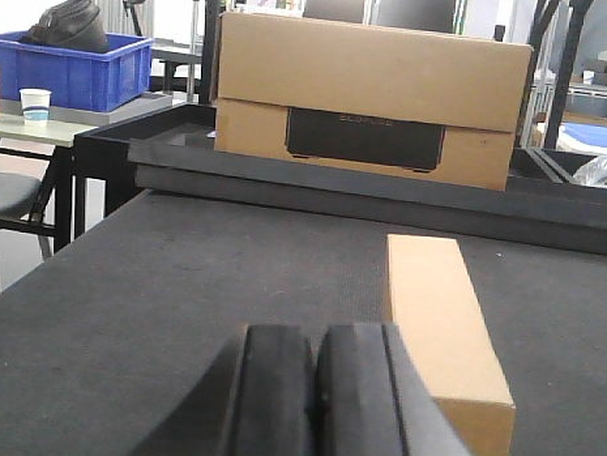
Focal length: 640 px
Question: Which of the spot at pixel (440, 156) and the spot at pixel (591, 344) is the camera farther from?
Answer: the spot at pixel (440, 156)

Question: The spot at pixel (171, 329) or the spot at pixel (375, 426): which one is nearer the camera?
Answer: the spot at pixel (375, 426)

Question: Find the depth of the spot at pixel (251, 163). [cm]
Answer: approximately 100.1 centimeters

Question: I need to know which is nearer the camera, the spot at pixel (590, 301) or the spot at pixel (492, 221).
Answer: the spot at pixel (590, 301)

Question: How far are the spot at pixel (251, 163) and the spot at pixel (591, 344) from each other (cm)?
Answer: approximately 53.9 centimeters

